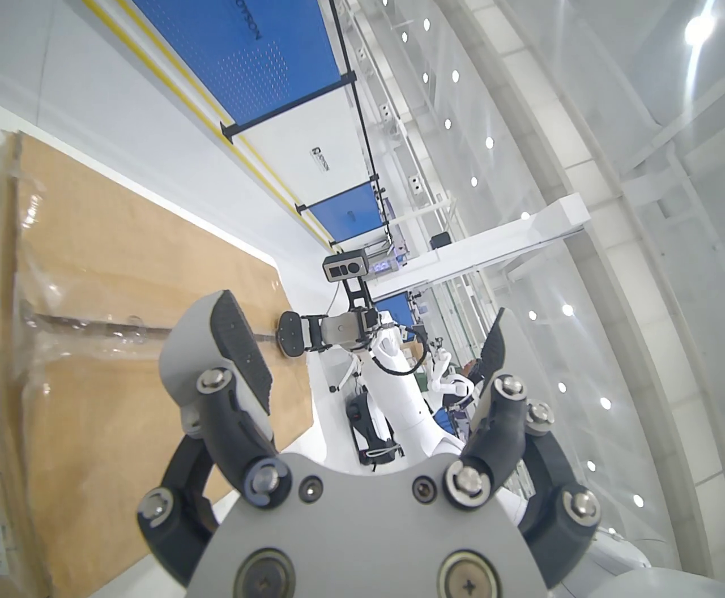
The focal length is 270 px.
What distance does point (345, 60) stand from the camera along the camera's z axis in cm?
196.3

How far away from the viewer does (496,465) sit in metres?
0.066

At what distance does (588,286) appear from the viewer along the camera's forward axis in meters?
5.817

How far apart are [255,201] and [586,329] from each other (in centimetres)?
718.0

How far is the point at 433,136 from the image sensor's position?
741.8 cm

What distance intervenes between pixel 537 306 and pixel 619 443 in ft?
12.028

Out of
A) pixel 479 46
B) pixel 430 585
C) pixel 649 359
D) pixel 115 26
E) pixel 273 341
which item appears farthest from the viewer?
pixel 479 46

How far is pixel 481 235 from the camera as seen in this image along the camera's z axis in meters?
6.100

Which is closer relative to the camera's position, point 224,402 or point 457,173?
point 224,402

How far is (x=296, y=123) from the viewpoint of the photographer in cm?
233.2

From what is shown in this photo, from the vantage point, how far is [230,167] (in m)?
2.104

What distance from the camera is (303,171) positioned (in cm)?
294.2

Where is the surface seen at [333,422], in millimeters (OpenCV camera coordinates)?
(-313, 1104, 2384)

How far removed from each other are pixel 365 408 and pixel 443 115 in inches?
314.86

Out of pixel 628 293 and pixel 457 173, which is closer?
pixel 628 293

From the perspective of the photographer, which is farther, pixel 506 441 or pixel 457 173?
pixel 457 173

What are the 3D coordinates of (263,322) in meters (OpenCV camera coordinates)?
(-0.132, 0.029, 0.335)

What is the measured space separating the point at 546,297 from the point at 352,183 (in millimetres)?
6292

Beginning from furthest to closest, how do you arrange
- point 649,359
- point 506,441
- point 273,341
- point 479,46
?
point 479,46 → point 649,359 → point 273,341 → point 506,441

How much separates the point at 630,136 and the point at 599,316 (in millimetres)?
3625

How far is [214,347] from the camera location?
3.15 inches

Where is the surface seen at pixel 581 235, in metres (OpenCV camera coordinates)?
(4.584, -1.358, 5.634)

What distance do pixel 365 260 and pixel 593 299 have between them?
7296 mm
